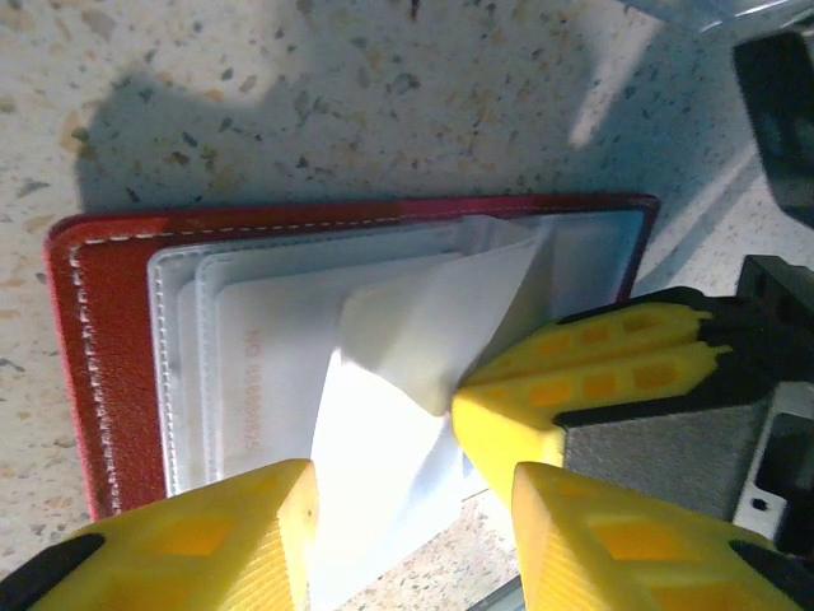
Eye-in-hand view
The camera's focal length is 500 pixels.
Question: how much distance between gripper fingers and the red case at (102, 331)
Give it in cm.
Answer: approximately 6.0 cm

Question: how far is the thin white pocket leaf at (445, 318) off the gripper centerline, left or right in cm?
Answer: 0.7 cm right

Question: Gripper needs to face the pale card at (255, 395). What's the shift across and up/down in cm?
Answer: 3.1 cm left, then 1.4 cm up

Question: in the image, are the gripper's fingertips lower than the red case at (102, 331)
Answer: yes

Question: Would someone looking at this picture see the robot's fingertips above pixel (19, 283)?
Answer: no

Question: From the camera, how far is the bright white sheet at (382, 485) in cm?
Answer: approximately 13.0 cm

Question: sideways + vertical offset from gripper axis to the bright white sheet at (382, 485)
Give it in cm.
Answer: 0.8 cm left, then 2.9 cm down

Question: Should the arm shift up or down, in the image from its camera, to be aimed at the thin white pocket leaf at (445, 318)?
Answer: up

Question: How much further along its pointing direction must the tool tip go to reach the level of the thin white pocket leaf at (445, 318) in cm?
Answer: approximately 3.5 cm

